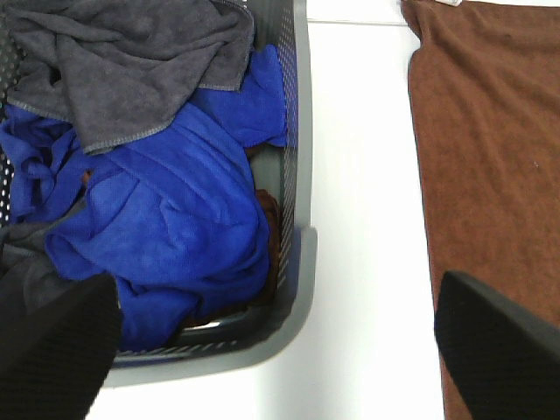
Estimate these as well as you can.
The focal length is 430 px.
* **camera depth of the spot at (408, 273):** 44.7 centimeters.
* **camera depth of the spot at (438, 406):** 40.7 centimeters.
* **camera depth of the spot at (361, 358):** 41.7 centimeters.
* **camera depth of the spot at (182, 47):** 43.0 centimeters.
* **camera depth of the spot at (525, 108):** 52.0 centimeters.
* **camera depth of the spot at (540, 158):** 50.1 centimeters.
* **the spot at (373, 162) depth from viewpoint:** 48.6 centimeters.
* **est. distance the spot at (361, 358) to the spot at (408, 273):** 9.8 centimeters.
